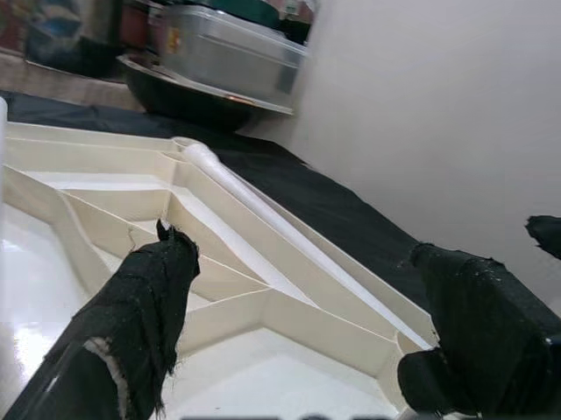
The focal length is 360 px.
- the spot at <317, 66> depth from viewpoint: 0.836 meters
- the spot at <304, 204> depth value: 0.567 meters
- the spot at <321, 318> depth: 0.259 meters
- camera depth of the spot at <240, 241>: 0.383 meters
- the spot at <360, 357> distance from viewpoint: 0.254 meters
- Distance (the spot at <317, 66>, the spot at <210, 197>): 0.536 meters
- the spot at <210, 197> vs the spot at <312, 148> nearer: the spot at <210, 197>
